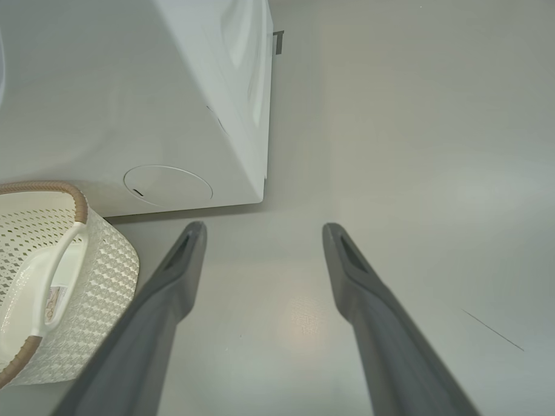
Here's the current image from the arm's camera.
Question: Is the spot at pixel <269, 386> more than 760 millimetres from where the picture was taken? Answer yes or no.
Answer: No.

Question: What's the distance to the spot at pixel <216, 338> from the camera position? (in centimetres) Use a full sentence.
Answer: The depth of the spot at pixel <216, 338> is 35.3 centimetres.

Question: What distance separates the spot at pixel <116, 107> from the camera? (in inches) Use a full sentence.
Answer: The distance between the lens and the spot at pixel <116, 107> is 10.3 inches.

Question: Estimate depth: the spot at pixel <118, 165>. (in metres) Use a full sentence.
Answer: The spot at pixel <118, 165> has a depth from the camera of 0.334 metres.

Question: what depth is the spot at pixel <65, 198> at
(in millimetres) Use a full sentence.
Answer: The spot at pixel <65, 198> has a depth from the camera of 348 millimetres.

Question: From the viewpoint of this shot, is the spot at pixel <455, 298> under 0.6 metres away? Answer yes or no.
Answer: Yes.

